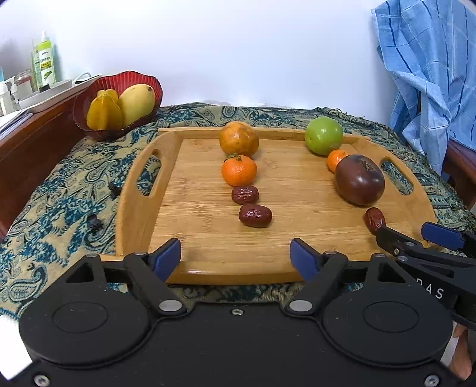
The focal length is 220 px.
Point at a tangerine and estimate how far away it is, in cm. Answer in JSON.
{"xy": [238, 168], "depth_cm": 24.4}
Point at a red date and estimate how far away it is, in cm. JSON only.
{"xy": [374, 219], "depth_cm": 20.0}
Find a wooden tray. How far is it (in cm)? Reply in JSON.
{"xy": [189, 204], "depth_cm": 23.3}
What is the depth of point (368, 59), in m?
0.547
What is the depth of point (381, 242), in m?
0.169
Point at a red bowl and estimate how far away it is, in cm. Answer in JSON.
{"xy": [119, 82], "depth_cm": 47.4}
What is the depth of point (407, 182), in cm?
29.6
